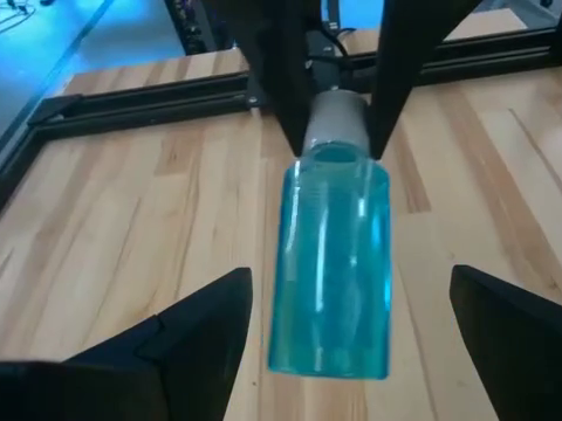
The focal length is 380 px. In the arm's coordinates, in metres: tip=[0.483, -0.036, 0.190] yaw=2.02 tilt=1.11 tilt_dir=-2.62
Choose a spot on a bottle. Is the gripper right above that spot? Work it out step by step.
Bottle: at (331, 299)
Spot straight below the gripper: (357, 280)
Offset right in the image ≈ -0.007 m
Offset up in the image ≈ -0.007 m
Image right, in the arm's axes = (cos(yaw), sin(yaw)) = (cos(2.02), sin(2.02)) = (-0.434, 0.901)
Image up, in the arm's axes = (-sin(yaw), cos(yaw)) = (-0.901, -0.434)
Move = offset right × image right + offset up × image up = -0.007 × (-0.434, 0.901) + (-0.007) × (-0.901, -0.434) = (0.009, -0.003) m
New position = tip + move = (0.483, -0.036) + (0.009, -0.003) = (0.492, -0.039) m
Distance to move = √(0.009² + (-0.003)²) = 0.009 m
Lined up (within 0.02 m)? 0.009 < 0.02, so yes
